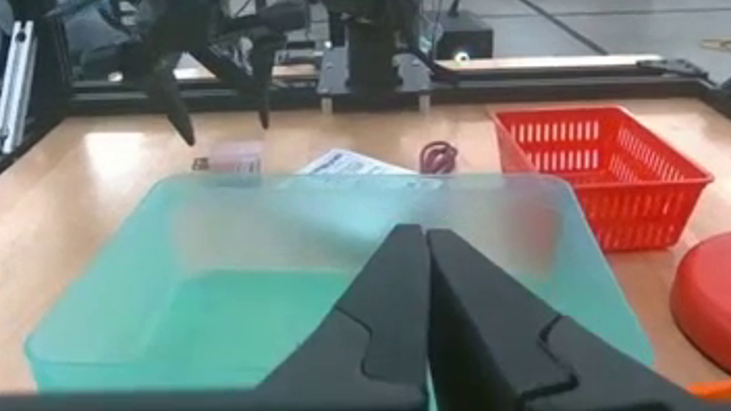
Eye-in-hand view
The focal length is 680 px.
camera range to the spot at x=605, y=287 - 13.1 inches.
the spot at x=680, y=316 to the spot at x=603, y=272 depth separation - 2.4 inches.
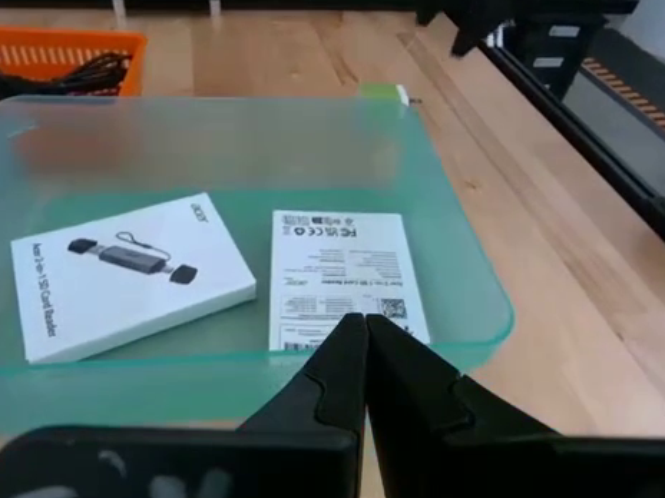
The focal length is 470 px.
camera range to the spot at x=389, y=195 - 13.1 inches.
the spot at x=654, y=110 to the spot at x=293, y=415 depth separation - 76.0 inches.
